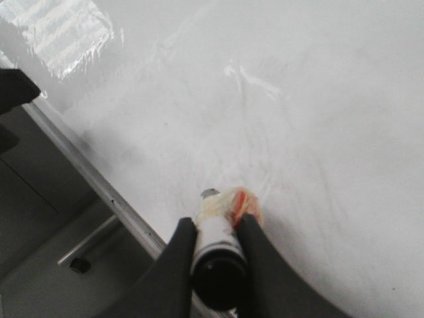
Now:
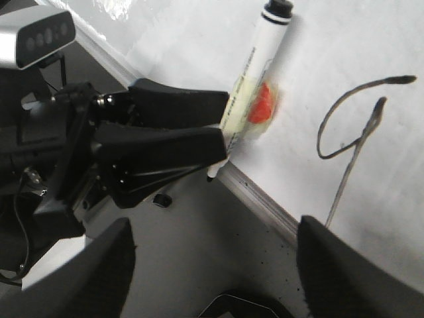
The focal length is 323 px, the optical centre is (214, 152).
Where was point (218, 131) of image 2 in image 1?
moved
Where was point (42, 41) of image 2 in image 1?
out of view
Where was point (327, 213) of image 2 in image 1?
hidden
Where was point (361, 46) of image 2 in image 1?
[225, 137]
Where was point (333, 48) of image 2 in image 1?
[210, 135]
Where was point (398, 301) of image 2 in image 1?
on the gripper
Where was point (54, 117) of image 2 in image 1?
out of view
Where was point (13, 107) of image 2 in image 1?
out of view
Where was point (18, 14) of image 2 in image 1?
out of view
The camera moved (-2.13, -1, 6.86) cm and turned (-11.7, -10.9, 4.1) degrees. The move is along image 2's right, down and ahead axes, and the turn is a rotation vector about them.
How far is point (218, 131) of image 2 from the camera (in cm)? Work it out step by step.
In image 1: it moved, so can't triangulate
Depth by eye ≈ 19.0 cm
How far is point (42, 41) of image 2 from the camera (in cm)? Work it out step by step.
In image 1: out of view, so can't triangulate
Depth by eye ≈ 20.0 cm
